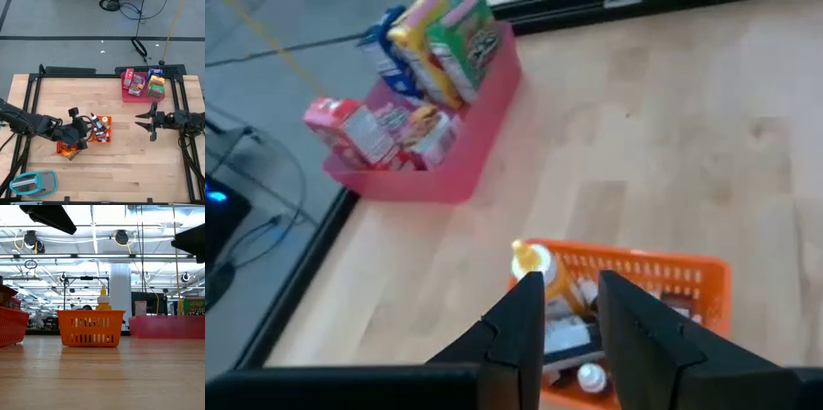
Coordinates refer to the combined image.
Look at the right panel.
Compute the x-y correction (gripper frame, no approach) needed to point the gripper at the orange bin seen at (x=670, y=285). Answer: 93 millimeters to the right, 91 millimeters down.
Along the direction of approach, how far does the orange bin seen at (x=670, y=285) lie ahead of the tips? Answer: 157 millimeters.
